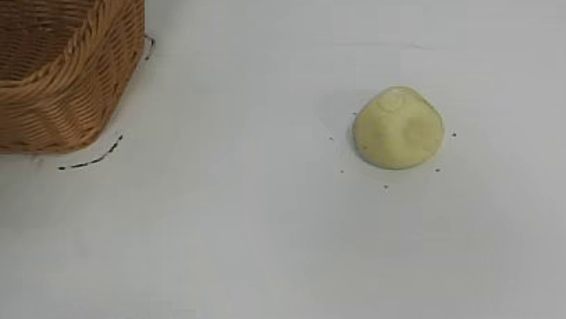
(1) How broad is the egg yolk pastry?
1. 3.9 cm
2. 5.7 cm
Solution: 2. 5.7 cm
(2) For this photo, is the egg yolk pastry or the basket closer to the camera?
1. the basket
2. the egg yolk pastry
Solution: 2. the egg yolk pastry
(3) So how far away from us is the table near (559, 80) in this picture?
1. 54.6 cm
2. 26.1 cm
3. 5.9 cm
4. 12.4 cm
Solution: 1. 54.6 cm
